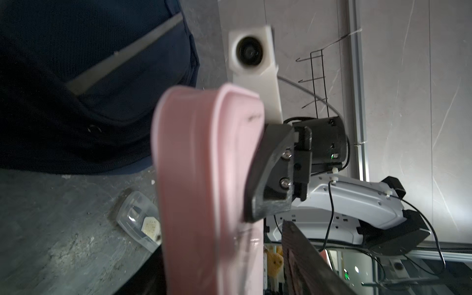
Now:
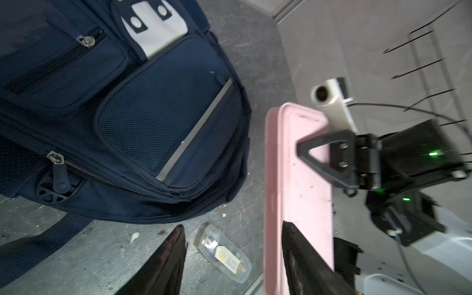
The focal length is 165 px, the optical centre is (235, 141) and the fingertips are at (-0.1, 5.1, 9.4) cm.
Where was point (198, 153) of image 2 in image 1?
[135, 83]
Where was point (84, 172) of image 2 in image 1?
out of view
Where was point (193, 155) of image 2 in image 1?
[127, 83]
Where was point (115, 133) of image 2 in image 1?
out of view
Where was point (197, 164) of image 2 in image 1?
[132, 97]
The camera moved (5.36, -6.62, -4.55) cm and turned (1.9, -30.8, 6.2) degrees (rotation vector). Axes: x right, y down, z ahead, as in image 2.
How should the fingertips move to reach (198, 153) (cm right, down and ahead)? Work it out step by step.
Match in image 1: (135, 83)
Lens distortion: small
Corrected for the turn = (135, 83) rotated by (-1.9, 30.8, -6.2) degrees = (230, 102)
Disparity in y = 102 - 153 = -51 px
Pixels from centre = 102 - 141 = -39 px
Depth = (focal length * move down - pixels from centre * move ahead) / disparity = (165 * (-6.62) - (-39) * (-4.55)) / (-51) = (-1092.3 - 177.45) / (-51) = -1269.75 / (-51) = 24.9 cm
Right of the camera = (x - centre x) * depth / focal length = (198 - 235) * 24.9 / 165 = -5.6 cm
Down from the camera = (y - centre y) * depth / focal length = (153 - 141) * 24.9 / 165 = 1.8 cm
From the fingertips = (right, down, depth) - fingertips = (-5.6, 1.8, 24.9) - (-0.1, 5.1, 9.4) = (-5.5, -3.3, 15.5) cm
Between the fingers? no
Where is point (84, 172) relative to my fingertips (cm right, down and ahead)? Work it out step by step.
Match in image 1: out of view, so can't triangulate
Depth ~ 18.2 cm
Right of the camera = (x - centre x) * depth / focal length = (84 - 235) * 18.2 / 165 = -16.7 cm
Down from the camera = (y - centre y) * depth / focal length = (172 - 141) * 18.2 / 165 = 3.4 cm
From the fingertips = (right, down, depth) - fingertips = (-16.7, 3.4, 18.2) - (-0.1, 5.1, 9.4) = (-16.6, -1.7, 8.8) cm
Between the fingers? no
